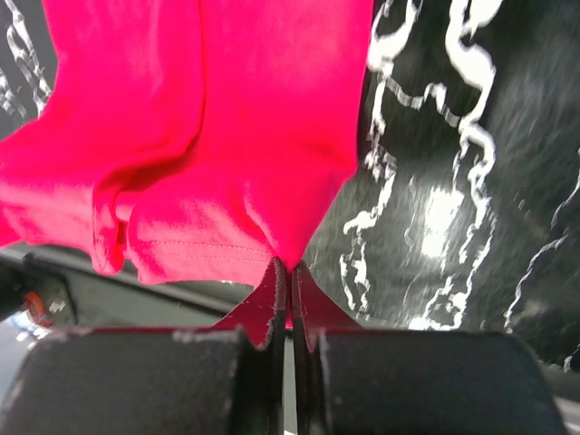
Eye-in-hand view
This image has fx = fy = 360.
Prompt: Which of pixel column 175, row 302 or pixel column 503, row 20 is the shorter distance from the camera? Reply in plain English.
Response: That's pixel column 503, row 20.

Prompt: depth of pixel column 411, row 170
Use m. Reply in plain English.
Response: The depth is 0.207 m.

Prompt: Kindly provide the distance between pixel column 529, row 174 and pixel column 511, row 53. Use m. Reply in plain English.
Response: Roughly 0.062 m in a straight line.

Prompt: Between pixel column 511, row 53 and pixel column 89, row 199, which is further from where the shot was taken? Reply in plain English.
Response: Pixel column 89, row 199, I'd say.

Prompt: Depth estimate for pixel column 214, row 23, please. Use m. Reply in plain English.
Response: I'd say 0.207 m.

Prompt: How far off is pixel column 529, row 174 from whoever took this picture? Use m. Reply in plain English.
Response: 0.184 m, roughly.

